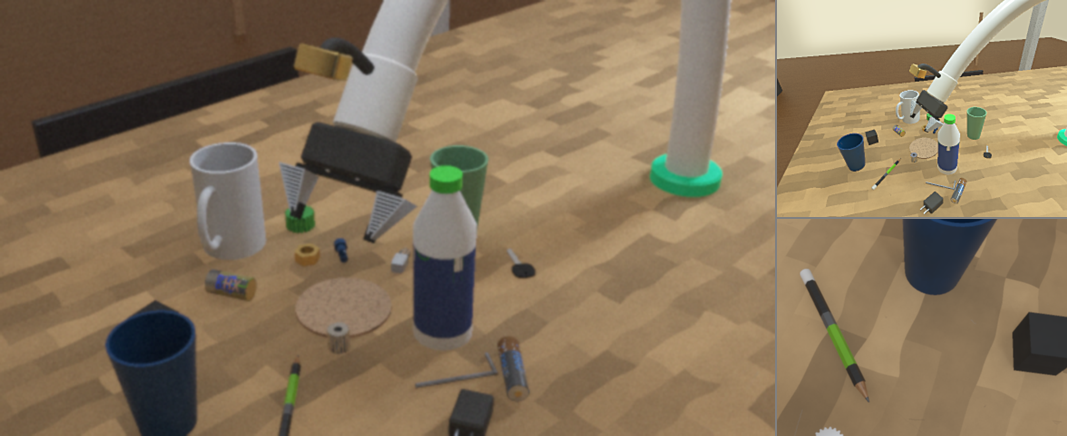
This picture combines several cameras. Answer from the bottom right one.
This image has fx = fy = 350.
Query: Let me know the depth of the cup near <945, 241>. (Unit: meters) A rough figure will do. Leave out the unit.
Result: 0.25
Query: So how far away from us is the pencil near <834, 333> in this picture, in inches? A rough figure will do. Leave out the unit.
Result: 11
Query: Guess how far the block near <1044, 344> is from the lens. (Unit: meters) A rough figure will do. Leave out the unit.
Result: 0.27
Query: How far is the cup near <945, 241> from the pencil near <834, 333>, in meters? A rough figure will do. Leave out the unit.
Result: 0.11
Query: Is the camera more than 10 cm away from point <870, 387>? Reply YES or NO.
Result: YES
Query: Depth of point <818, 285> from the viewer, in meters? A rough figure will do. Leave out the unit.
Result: 0.31
